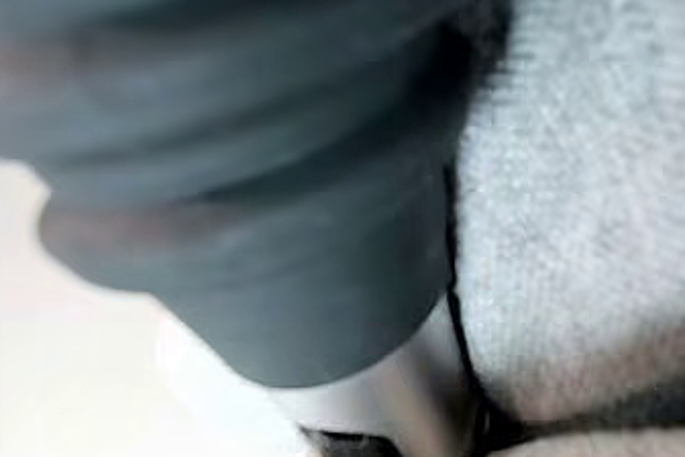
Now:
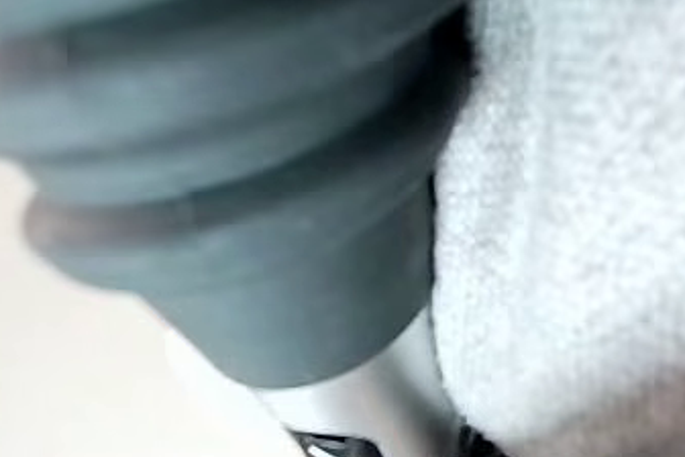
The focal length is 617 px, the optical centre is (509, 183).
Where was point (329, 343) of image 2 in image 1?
on the gripper
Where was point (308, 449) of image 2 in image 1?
on the gripper
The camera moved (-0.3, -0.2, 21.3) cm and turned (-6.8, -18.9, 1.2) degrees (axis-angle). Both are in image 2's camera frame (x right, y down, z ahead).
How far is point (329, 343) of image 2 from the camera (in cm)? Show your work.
Same point in image 1: it moves with the camera, so can't triangulate
Estimated depth ≈ 6.2 cm
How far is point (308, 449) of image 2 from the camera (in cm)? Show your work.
Same point in image 1: it moves with the camera, so can't triangulate
Estimated depth ≈ 7.2 cm
